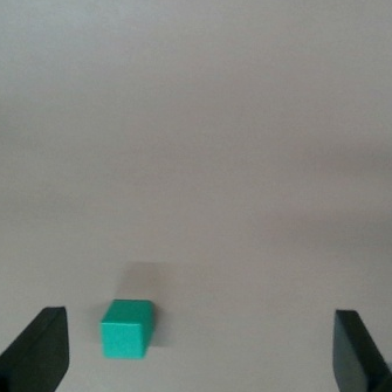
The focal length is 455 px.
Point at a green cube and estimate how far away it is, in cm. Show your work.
Position in the image: (126, 329)
Edge pixels: (127, 300), (127, 358)
Span in the image = 358 - 300 = 58 px
Physical span ≈ 6.7 cm
Distance = focal length · physical span / span in the image = 455 · 6.7 / 58 = 52.6 cm
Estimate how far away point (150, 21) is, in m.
0.484
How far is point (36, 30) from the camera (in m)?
0.493
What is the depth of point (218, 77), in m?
0.495
